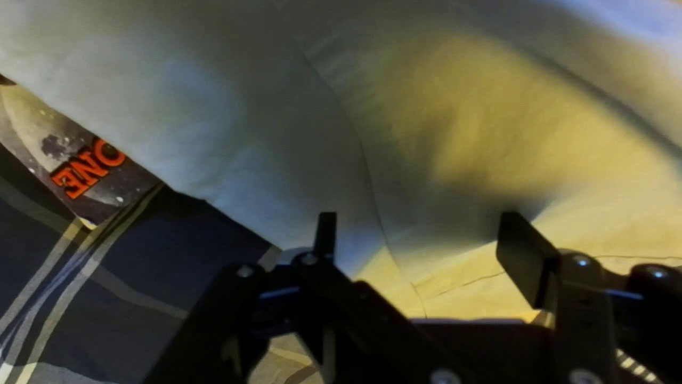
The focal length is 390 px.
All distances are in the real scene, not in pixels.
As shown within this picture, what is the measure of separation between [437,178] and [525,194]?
3.6 cm

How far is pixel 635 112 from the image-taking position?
128 mm

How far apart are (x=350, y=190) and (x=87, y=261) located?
145mm

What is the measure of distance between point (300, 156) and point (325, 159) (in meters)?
0.011

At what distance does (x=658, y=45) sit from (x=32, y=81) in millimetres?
216

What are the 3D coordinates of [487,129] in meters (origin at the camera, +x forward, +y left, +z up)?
(0.151, -0.055, 0.025)

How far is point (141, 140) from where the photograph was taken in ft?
0.539

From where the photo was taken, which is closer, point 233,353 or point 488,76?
point 233,353

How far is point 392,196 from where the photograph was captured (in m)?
0.179

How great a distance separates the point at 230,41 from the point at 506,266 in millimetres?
139

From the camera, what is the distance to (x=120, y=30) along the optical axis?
0.483 ft

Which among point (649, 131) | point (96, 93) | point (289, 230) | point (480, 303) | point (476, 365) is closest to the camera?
point (476, 365)

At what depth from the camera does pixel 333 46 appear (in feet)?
0.481

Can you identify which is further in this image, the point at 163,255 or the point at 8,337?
the point at 8,337

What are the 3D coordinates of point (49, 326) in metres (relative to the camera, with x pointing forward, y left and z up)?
(0.218, 0.164, -0.074)

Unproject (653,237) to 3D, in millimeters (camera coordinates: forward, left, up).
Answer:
(177, -140, -20)

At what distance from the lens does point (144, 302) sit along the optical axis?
0.213m

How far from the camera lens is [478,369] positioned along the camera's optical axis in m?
0.081

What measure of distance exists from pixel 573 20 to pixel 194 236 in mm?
176

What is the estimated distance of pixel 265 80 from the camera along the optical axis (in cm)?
15.6

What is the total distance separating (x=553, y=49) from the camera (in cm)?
12.3

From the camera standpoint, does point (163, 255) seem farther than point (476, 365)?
Yes

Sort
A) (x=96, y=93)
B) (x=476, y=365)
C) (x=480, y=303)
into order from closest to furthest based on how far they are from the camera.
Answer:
1. (x=476, y=365)
2. (x=96, y=93)
3. (x=480, y=303)
